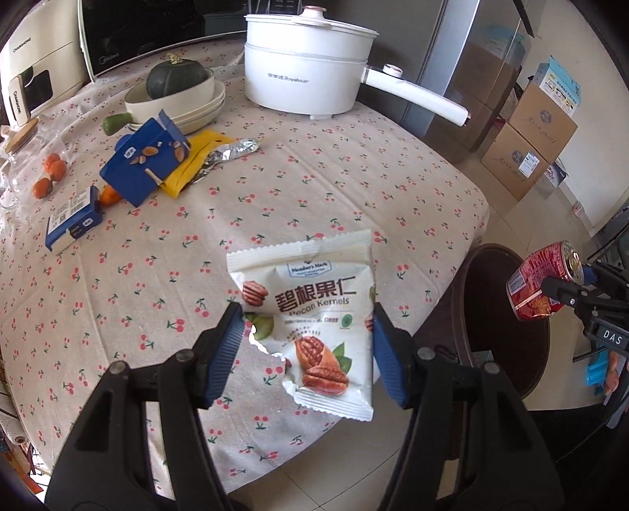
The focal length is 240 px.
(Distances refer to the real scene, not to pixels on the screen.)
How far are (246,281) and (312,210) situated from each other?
15.4cm

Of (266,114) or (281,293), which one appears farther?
(266,114)

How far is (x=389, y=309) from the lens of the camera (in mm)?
198

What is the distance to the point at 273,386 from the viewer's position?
0.164m

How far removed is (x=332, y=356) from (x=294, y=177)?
224 millimetres

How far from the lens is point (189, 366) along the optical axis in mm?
69

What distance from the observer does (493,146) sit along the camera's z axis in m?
0.894

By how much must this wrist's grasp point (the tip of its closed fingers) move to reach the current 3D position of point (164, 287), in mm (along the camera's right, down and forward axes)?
(-128, 3, 63)

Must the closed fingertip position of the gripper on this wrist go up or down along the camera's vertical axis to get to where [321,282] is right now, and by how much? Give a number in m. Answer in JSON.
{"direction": "up", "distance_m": 0.018}

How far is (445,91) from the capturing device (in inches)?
14.54

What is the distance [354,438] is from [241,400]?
38.6cm

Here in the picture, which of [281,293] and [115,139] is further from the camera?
[115,139]

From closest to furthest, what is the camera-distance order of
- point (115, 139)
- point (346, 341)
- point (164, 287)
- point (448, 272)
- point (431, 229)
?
point (346, 341) < point (164, 287) < point (448, 272) < point (431, 229) < point (115, 139)

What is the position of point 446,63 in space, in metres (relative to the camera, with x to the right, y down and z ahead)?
(0.293, -0.380, 0.324)

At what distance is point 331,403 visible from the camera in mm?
99

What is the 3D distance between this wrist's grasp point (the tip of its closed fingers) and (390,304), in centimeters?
10.5

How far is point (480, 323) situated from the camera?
0.403 m

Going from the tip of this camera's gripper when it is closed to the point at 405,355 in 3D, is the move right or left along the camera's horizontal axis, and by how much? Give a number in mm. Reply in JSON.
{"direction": "right", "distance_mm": 37}

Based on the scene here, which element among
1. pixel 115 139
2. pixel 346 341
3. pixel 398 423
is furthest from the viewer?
pixel 398 423

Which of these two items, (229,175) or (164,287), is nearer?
(164,287)

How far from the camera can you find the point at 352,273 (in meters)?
0.114

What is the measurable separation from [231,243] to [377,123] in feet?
1.173

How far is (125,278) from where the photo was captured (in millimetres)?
190

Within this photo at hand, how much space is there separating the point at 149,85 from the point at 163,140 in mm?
154

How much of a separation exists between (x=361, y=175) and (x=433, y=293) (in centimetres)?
17.2

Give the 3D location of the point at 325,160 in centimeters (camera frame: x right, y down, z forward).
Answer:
(2.8, -11.6, 30.7)

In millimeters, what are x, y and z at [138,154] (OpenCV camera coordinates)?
(-177, -99, 200)
